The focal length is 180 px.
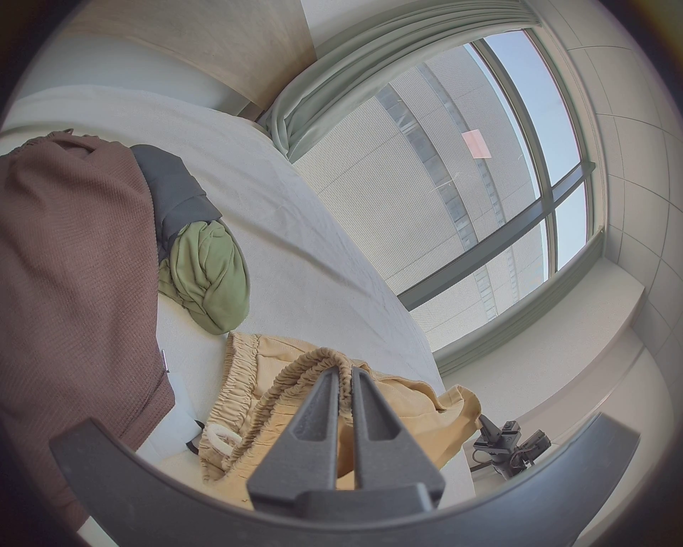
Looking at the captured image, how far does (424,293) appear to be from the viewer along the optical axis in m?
1.37

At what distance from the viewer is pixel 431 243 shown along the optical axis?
1.28m

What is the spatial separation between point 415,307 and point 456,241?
0.61m

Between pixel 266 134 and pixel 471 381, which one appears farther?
pixel 471 381

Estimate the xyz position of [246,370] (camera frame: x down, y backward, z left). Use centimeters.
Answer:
(8.5, -13.9, 8.2)

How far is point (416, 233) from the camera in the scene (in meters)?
1.25

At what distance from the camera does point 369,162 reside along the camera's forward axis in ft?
3.31

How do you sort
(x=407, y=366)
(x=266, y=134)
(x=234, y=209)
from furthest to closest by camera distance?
1. (x=266, y=134)
2. (x=407, y=366)
3. (x=234, y=209)

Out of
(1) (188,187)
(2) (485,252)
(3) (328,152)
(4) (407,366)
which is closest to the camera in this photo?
(1) (188,187)

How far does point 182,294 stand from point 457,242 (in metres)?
1.58

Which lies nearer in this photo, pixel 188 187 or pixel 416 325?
pixel 188 187

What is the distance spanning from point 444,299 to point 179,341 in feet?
5.39

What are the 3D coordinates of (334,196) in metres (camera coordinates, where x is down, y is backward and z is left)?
(-0.488, -1.113, 0.040)

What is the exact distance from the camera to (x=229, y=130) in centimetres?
44.1

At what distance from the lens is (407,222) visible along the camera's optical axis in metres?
1.21

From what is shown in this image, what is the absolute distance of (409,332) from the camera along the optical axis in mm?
1012

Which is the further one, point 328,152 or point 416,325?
point 416,325

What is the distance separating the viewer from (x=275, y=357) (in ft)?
0.57

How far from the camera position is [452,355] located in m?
1.54

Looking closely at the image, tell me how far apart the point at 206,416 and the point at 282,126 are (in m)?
1.07

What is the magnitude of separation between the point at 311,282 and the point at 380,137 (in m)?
1.03

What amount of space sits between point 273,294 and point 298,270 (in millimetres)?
109

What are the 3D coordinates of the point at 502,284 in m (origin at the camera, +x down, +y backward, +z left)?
(0.103, -1.356, -1.493)
